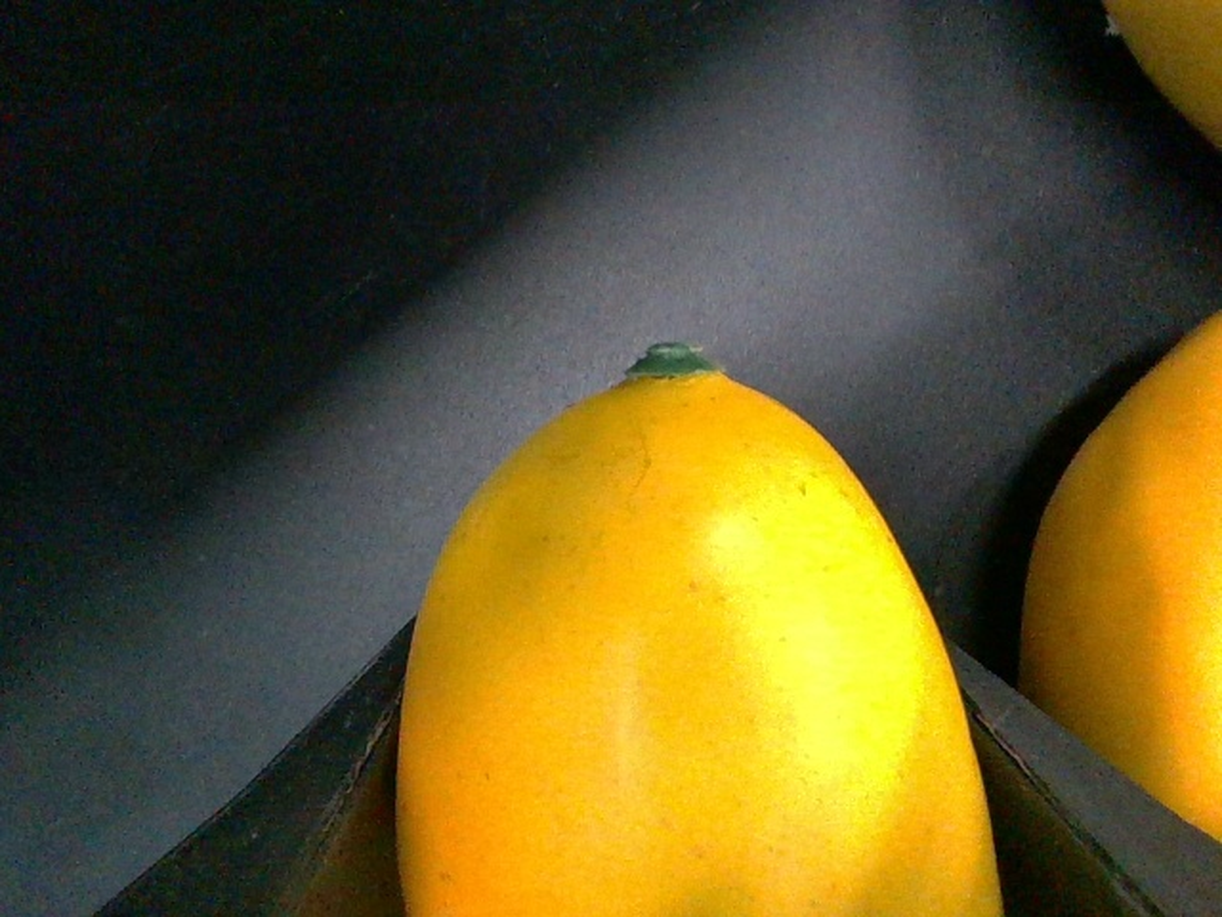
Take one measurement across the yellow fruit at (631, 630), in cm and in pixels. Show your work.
True size ≈ 5.2 cm
Endpoints: (415, 630), (938, 630)
Size in the image = 938 − 415 = 523 px
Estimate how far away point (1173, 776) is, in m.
0.079
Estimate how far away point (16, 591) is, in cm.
12.0
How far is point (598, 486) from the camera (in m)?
0.070
